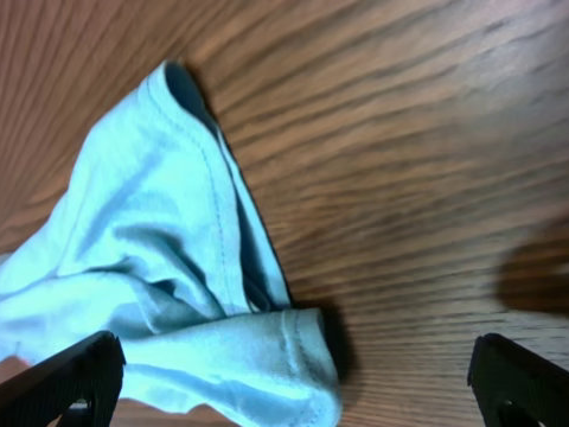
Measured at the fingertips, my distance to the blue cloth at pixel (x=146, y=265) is 12 cm.
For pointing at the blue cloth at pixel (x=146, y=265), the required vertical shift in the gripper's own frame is down.
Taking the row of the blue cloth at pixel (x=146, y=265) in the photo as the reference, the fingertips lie below it.
